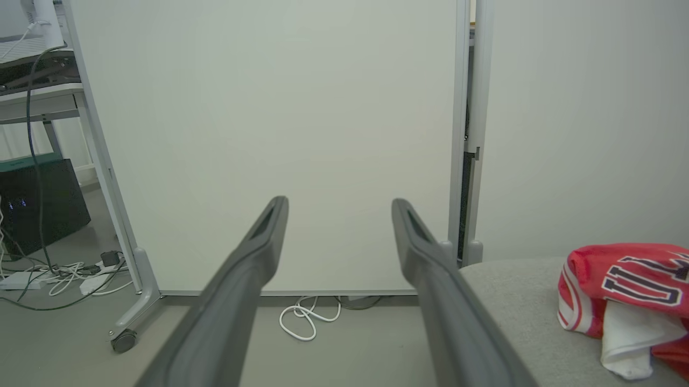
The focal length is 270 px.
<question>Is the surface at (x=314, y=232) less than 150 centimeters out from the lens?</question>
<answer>Yes.</answer>
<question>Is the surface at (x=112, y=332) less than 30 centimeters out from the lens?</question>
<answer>No.</answer>
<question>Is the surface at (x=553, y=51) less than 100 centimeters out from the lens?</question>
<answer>Yes.</answer>
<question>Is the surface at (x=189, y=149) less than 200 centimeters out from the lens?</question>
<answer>Yes.</answer>
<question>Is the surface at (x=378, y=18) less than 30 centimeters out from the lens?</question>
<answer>No.</answer>
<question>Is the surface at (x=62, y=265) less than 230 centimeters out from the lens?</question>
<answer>Yes.</answer>
